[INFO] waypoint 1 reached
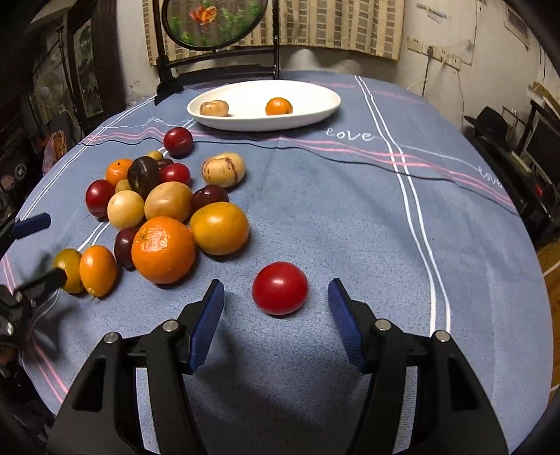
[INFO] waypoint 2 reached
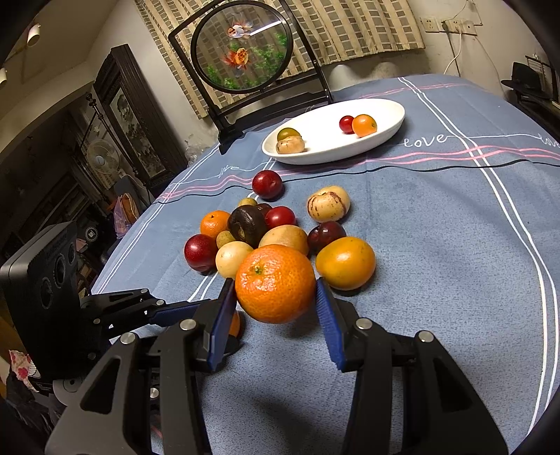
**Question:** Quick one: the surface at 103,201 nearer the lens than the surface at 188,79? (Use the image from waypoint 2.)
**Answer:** No

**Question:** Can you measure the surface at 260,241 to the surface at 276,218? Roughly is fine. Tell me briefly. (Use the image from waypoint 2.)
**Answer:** Roughly 3 cm.

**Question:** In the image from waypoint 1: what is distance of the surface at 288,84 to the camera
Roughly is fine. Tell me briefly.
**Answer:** It's about 38 cm away.

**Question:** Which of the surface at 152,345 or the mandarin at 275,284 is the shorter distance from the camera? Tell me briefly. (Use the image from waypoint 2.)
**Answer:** the surface at 152,345

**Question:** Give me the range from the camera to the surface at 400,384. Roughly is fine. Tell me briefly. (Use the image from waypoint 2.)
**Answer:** Around 8 cm.

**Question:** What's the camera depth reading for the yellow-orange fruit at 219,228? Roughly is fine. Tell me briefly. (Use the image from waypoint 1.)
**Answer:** The yellow-orange fruit at 219,228 sits about 13 cm away.

